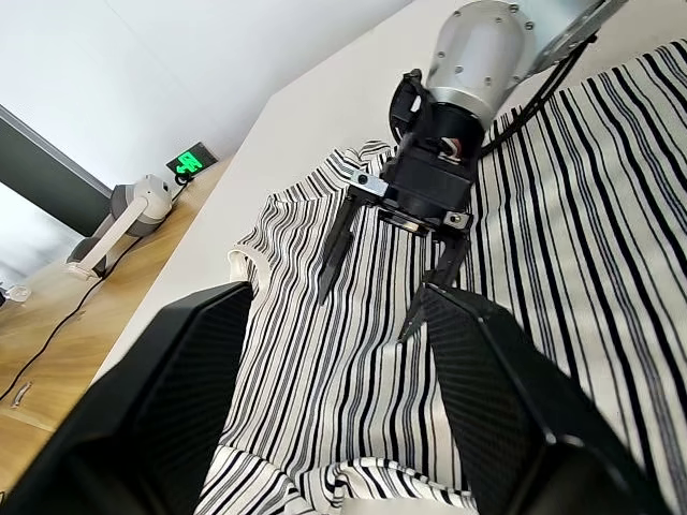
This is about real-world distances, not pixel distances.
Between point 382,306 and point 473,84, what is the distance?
0.15 meters

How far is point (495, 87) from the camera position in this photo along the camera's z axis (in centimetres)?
18.7

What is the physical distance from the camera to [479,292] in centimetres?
21.3

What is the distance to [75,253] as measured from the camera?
0.72 m

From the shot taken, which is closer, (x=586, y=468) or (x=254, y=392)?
(x=586, y=468)

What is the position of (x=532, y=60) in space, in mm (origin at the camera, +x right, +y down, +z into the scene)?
(111, -127, 192)

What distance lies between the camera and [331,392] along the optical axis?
225 mm

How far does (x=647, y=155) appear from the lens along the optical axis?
20.8 centimetres

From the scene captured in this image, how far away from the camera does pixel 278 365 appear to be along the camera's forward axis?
26.9 centimetres

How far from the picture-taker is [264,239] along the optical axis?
1.372 feet

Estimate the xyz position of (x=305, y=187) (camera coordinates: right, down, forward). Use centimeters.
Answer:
(-5.2, -11.5, 42.5)

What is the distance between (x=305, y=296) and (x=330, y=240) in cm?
8.7

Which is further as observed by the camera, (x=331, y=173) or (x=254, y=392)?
(x=331, y=173)

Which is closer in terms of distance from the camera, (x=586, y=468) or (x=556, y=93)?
(x=586, y=468)

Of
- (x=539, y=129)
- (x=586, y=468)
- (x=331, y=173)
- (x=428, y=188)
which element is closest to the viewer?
(x=586, y=468)

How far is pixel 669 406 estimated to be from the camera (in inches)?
5.32

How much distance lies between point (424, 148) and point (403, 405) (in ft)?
0.51

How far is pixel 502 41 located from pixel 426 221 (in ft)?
0.35

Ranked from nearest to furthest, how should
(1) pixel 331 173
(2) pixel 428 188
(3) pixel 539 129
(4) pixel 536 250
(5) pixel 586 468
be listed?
(5) pixel 586 468 < (2) pixel 428 188 < (4) pixel 536 250 < (3) pixel 539 129 < (1) pixel 331 173

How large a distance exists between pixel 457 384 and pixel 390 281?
182 mm

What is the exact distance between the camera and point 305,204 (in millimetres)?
415

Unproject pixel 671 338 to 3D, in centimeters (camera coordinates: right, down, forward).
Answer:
(15.0, 2.9, 14.8)

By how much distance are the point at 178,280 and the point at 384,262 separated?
1.171 feet
